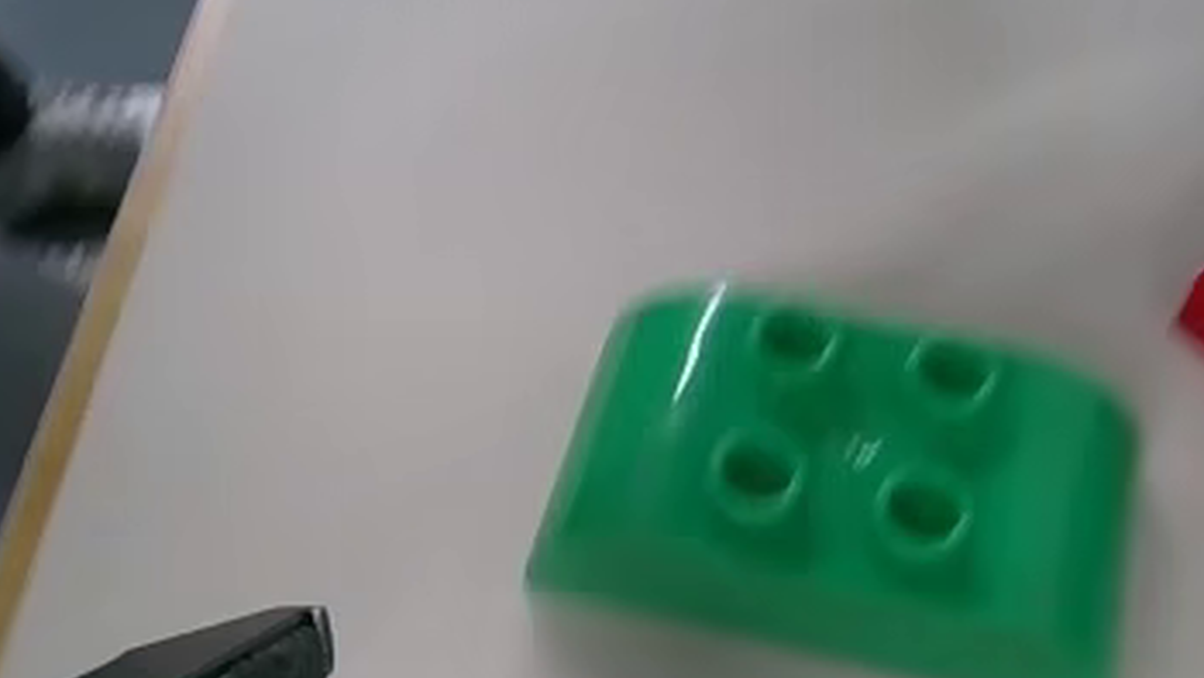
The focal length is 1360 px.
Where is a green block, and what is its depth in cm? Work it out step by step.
Pixel: (896, 500)
Opposite edges: (579, 424), (1122, 550)
Apparent size = √((1122 - 579)² + (550 - 424)²) = 557 px
Real size ≈ 6.2 cm
Distance = focal length × real size / apparent size = 1360 × 6.2 / 557 = 15.1 cm
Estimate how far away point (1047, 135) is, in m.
0.193
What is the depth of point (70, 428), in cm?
17.4
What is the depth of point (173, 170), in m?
0.191
